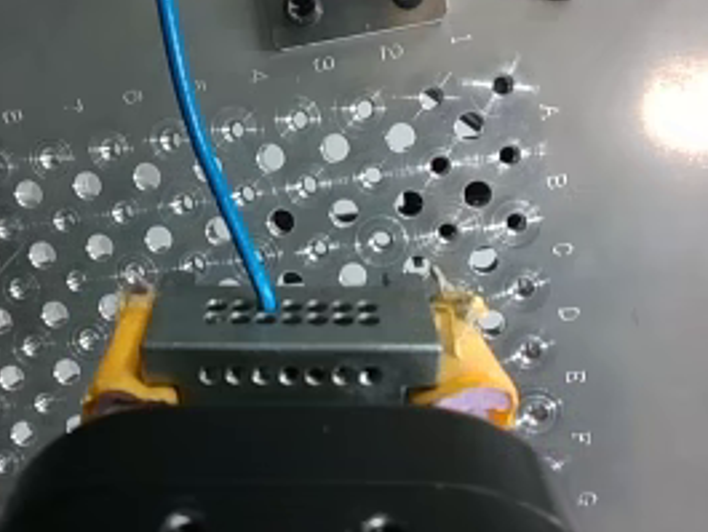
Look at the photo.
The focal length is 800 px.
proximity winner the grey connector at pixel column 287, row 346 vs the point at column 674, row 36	grey connector at pixel column 287, row 346
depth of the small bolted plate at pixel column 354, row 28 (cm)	23.2
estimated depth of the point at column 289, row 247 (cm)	25.1
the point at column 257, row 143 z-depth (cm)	24.5
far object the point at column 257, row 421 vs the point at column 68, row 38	point at column 68, row 38
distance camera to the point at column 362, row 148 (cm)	24.4
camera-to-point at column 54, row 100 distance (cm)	24.6
